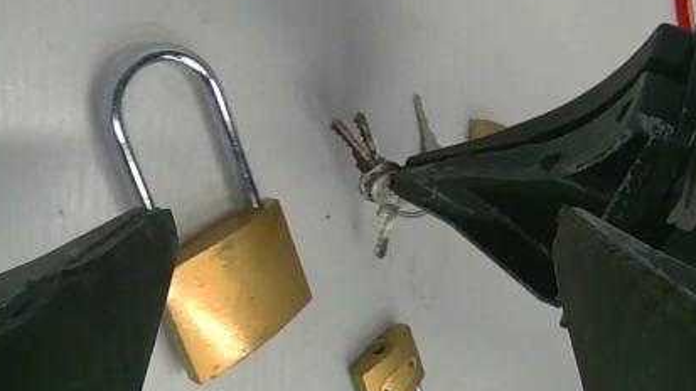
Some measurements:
1. which closer to fingertip, the long-shackled padlock at column 241, row 285 or the smaller brass padlock at column 386, row 371
The long-shackled padlock.
2. What advance is still needed to bring the fingertips level with the thin steel shackle at column 187, row 59?
8.6 cm.
3. By how much, and which way, is the thin steel shackle at column 187, row 59 off to the side of the gripper?
6.1 cm left.
